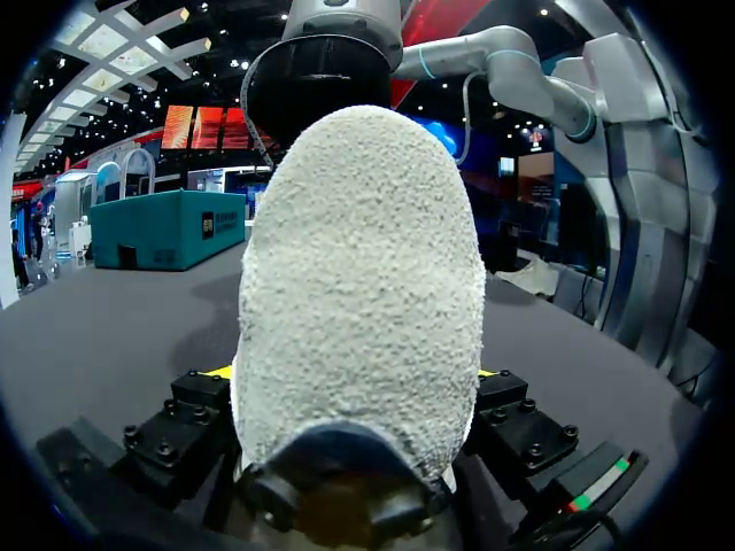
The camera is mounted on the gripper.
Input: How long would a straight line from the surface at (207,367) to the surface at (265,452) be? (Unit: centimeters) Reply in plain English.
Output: From the surface at (207,367) to the surface at (265,452) it is 12.9 cm.
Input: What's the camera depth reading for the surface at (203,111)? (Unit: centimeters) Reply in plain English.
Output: Looking through the camera, the surface at (203,111) is about 396.6 cm away.
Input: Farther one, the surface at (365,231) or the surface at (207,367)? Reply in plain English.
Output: Between the surface at (365,231) and the surface at (207,367), the one lying at greater depth is the surface at (207,367).
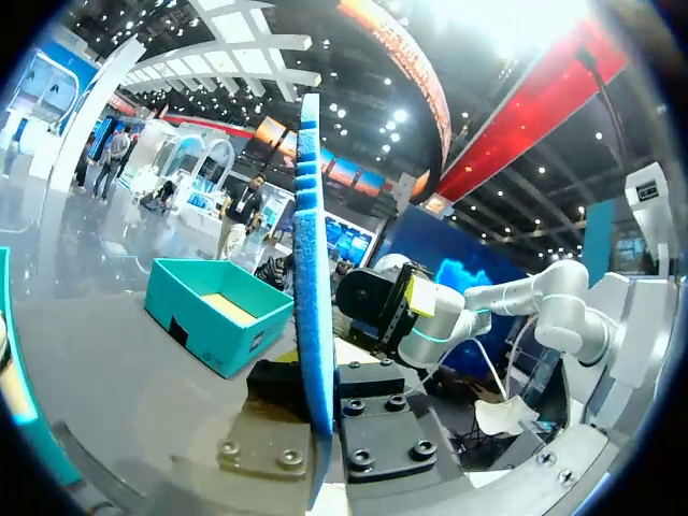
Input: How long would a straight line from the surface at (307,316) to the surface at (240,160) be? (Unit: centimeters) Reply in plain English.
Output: From the surface at (307,316) to the surface at (240,160) it is 793.6 cm.
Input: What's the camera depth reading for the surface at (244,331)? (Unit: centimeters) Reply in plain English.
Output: Looking through the camera, the surface at (244,331) is about 39.5 cm away.
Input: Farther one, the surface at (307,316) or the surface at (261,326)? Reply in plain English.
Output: Between the surface at (307,316) and the surface at (261,326), the one lying at greater depth is the surface at (261,326).
